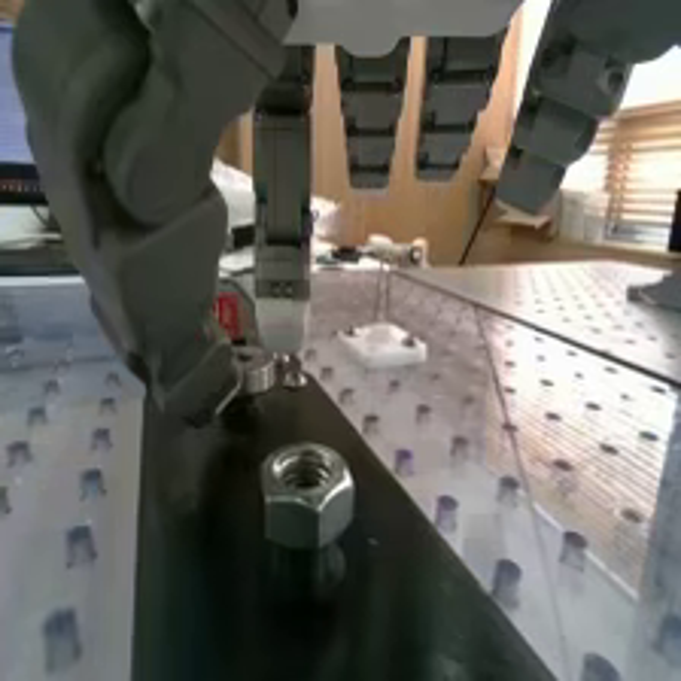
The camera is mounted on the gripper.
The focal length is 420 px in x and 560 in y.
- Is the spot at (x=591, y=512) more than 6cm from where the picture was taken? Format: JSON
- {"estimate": true}
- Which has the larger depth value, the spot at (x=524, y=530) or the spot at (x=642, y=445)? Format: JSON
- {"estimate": "spot at (x=642, y=445)"}
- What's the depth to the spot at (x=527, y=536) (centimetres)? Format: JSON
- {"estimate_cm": 11.3}
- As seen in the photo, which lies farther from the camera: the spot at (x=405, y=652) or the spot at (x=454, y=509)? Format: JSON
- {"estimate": "spot at (x=454, y=509)"}
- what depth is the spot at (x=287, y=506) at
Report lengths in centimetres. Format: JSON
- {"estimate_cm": 8.0}
